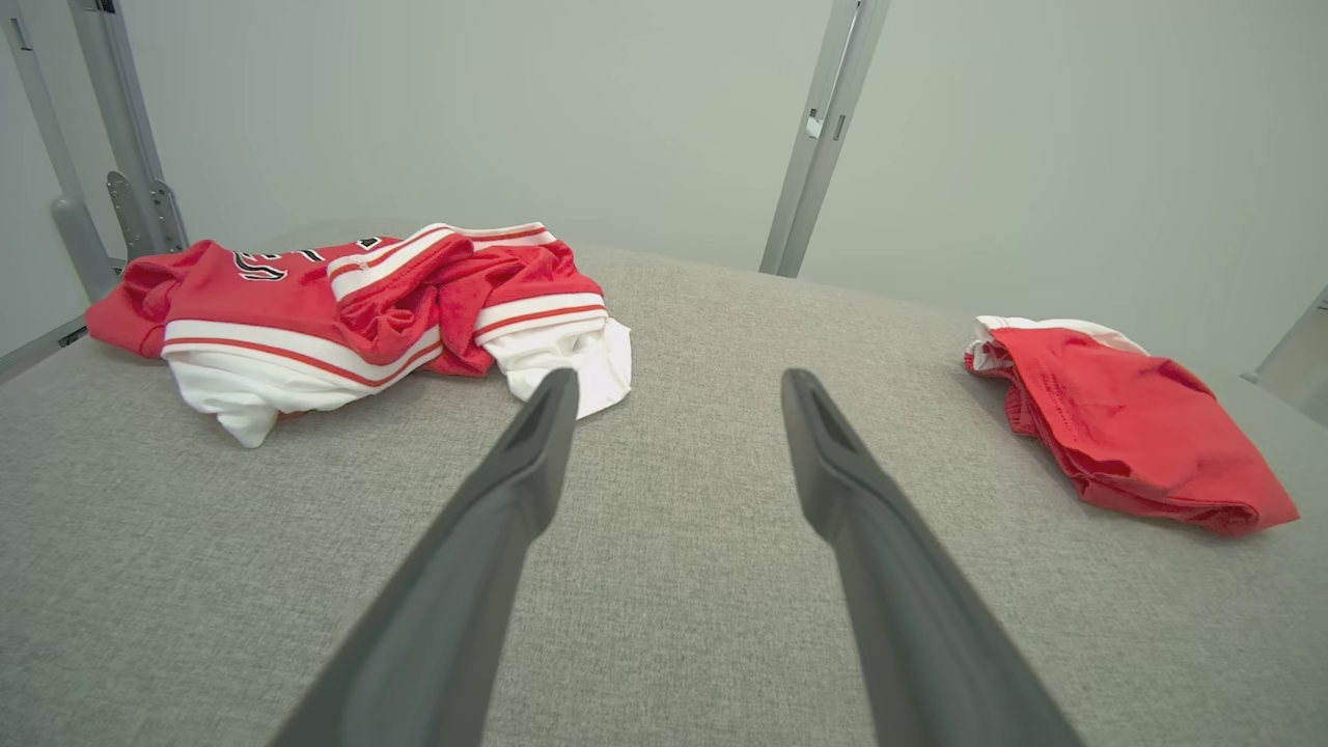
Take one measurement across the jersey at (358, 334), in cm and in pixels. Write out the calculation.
Actual size ≈ 26.1 cm
Endpoints: (129, 351), (611, 316)
Size in pixels = sqrt((611 - 129)^2 + (351 - 316)^2) = 483 px
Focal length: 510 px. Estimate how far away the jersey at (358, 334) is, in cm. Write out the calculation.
Depth = focal length * actual size / size in pixels = 510 * 26.1 / 483 = 27.6 cm
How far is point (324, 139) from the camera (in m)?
0.748
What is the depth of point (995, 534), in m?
0.252
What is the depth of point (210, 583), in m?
0.178
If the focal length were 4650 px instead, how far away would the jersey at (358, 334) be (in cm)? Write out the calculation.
Depth = focal length * actual size / size in pixels = 4650 * 26.1 / 483 = 251.3 cm
